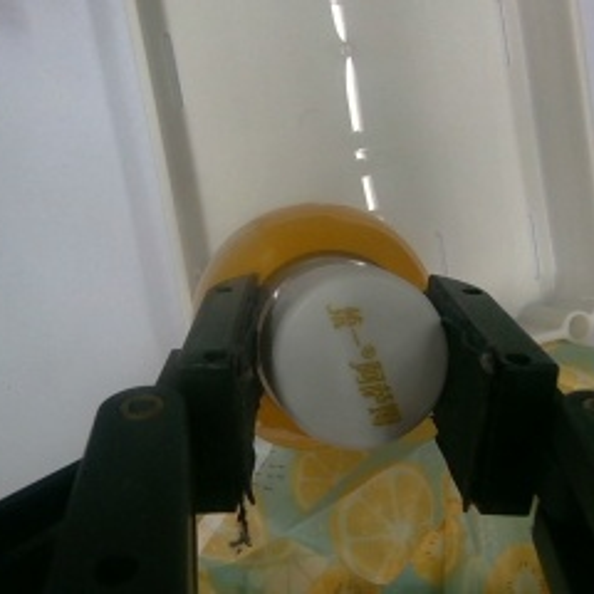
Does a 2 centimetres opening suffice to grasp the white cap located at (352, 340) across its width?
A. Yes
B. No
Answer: B.
